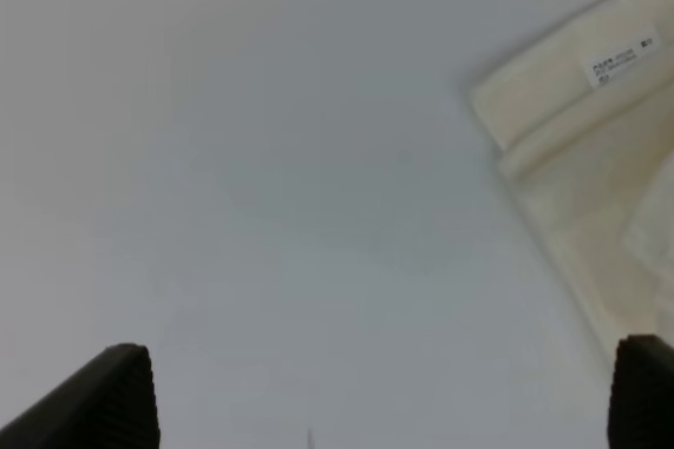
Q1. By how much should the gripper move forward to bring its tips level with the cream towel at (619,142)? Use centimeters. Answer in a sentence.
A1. Depth-wise, along the approach, the cream towel at (619,142) lies in front of the fingers by 14.2 cm.

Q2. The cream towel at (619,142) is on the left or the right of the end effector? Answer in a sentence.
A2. Relative to the end effector, the cream towel at (619,142) falls on the right.

